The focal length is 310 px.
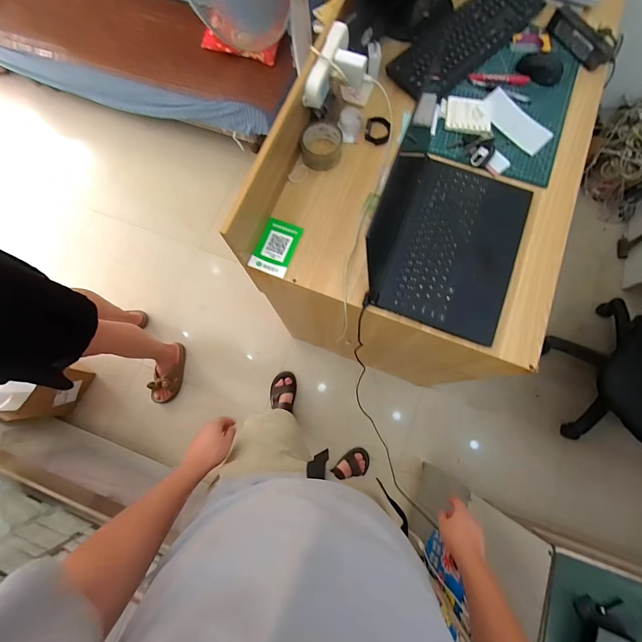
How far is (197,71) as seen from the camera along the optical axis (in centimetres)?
133.6

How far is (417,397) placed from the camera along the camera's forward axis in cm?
130.9

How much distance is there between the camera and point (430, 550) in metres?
0.947

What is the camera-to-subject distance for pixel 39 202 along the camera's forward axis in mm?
1318

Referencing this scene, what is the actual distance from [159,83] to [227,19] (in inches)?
15.28

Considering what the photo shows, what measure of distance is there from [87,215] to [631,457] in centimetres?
245.1

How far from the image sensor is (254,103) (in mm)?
1283

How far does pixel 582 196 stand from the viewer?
1.475 meters

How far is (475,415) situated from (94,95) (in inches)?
92.23

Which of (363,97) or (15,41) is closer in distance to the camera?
(363,97)

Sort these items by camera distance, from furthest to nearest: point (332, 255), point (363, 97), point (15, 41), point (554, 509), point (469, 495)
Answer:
point (15, 41) > point (554, 509) > point (469, 495) > point (363, 97) > point (332, 255)

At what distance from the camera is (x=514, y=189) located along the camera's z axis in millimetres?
654

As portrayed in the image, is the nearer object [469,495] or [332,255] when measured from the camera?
[332,255]

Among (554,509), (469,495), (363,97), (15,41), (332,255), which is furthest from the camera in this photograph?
(15,41)

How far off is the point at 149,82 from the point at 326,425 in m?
1.695

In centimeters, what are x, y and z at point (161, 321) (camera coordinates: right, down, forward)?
(-78.2, 0.1, 153.8)

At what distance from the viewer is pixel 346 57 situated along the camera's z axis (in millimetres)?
606

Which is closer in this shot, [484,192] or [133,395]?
[484,192]

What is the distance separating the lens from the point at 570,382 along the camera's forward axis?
1.274m

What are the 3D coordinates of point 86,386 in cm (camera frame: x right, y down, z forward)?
(-100.5, 28.2, 134.9)

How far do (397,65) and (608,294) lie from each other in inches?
52.80

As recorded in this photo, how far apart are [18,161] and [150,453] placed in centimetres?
132.5

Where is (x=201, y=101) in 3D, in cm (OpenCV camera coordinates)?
(-51.1, -93.2, 133.7)
